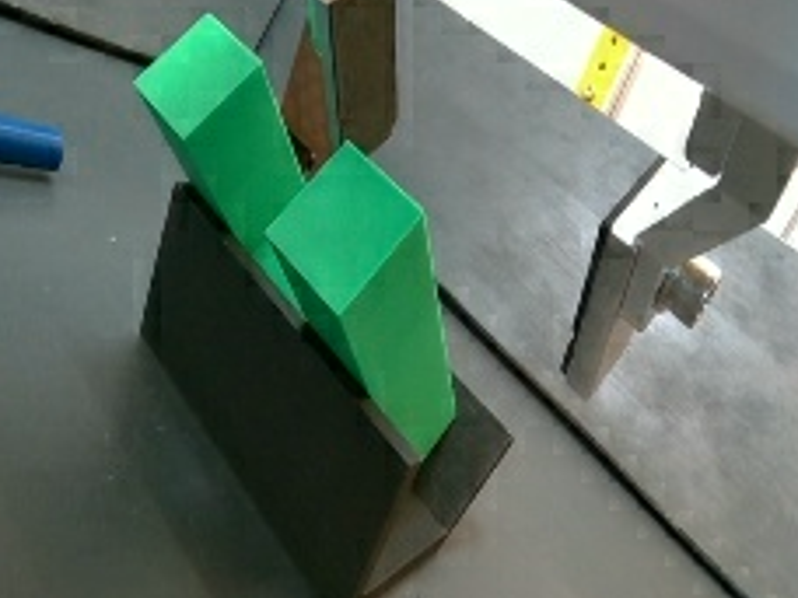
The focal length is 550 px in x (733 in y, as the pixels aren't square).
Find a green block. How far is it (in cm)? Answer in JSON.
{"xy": [355, 253], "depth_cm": 13.5}
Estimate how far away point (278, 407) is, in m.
0.17
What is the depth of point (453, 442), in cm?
22.1
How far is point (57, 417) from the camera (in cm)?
16.3
